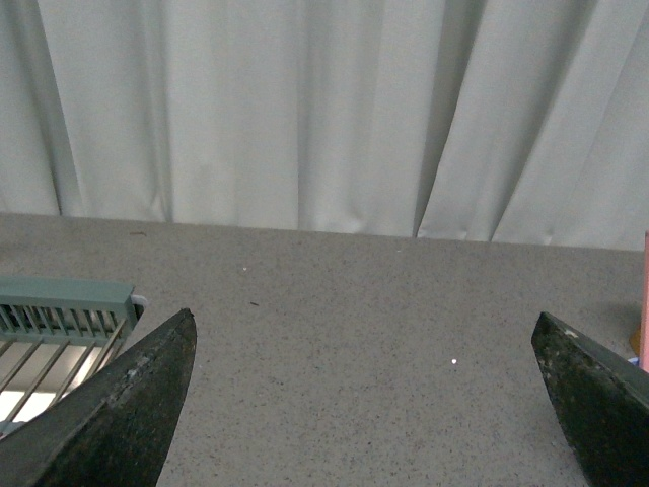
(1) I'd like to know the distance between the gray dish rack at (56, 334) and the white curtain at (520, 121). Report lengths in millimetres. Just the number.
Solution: 679
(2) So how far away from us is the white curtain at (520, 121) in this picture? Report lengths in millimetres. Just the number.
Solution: 566
